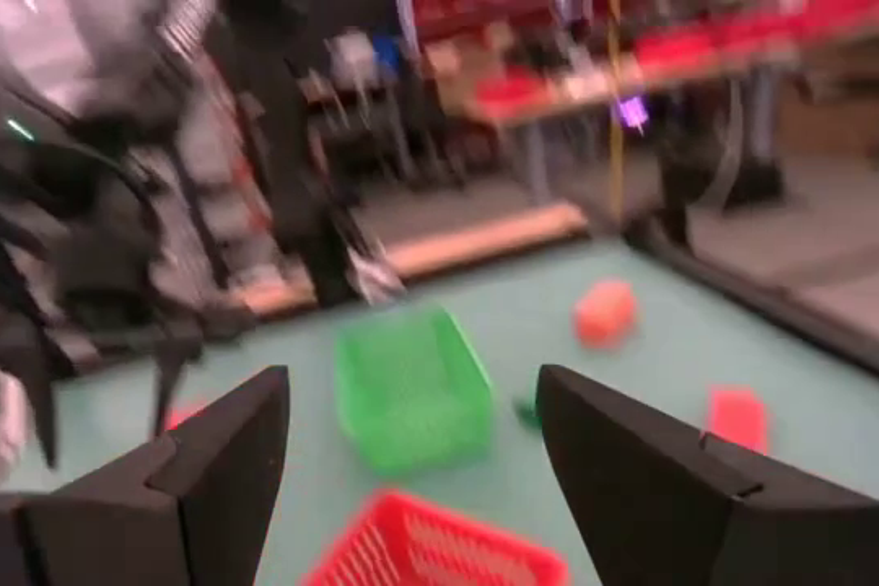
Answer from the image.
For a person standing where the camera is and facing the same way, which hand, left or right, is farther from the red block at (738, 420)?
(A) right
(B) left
(B) left
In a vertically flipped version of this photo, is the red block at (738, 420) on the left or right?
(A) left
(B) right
(B) right
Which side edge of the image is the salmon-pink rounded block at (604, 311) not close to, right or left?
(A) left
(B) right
(A) left
